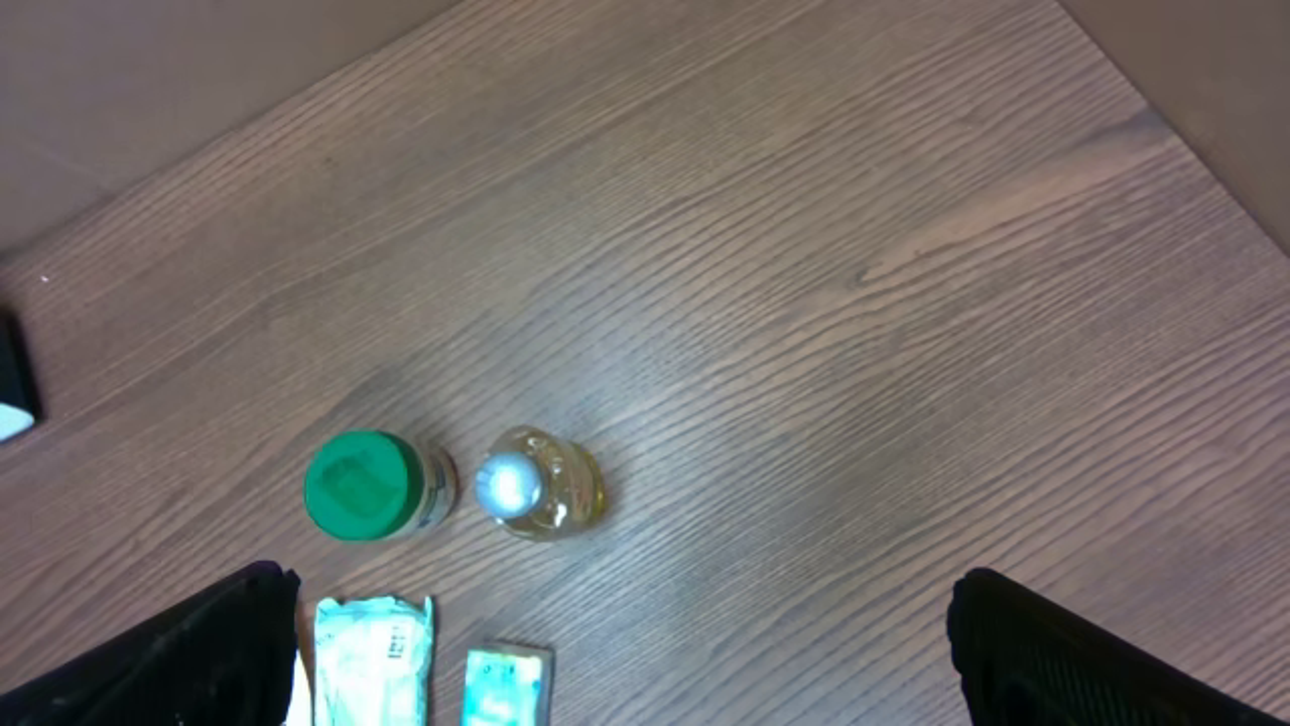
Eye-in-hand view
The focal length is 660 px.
> What's the camera depth reading for the bottle located at (377, 485), in cm?
38.6
> What width must the gripper clear to close on the bottle located at (377, 485), in cm?
6.2
> What's the overall length of the bottle located at (377, 485), in cm?
9.3
